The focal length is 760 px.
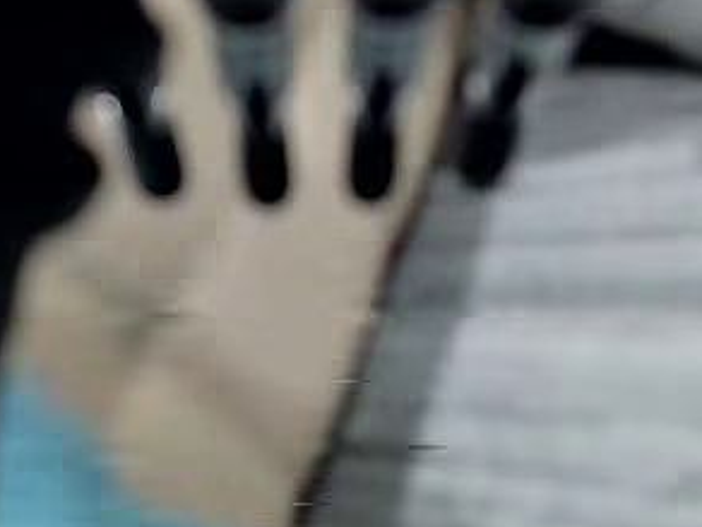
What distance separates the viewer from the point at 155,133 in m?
0.141

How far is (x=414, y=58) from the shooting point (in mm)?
123

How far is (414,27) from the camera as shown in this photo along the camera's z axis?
4.24 inches

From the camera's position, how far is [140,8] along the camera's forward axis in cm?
6.9

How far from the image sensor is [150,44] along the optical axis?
74 mm

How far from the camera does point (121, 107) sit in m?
0.118
